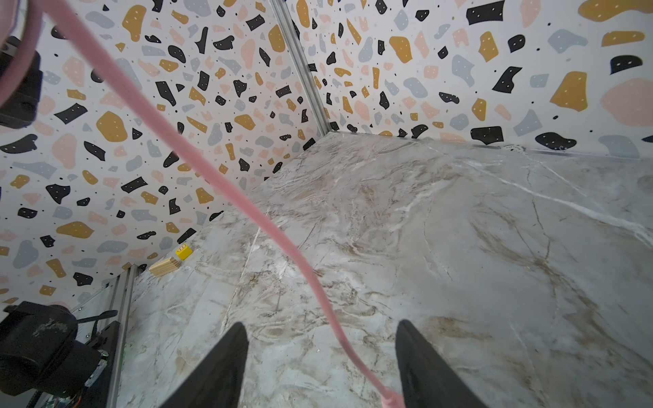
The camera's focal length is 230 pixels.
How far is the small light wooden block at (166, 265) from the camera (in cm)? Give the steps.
Physical size ≈ 6.7 cm
Opposite edges: (151, 272), (178, 260)
Size in the image = sqrt((178 - 151)^2 + (272 - 260)^2) = 30 px
Distance = focal length * physical size / size in the image = 230 * 6.7 / 30 = 51.4 cm
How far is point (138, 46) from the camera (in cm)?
55.1
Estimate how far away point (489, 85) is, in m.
0.406
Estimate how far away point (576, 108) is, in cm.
33.9
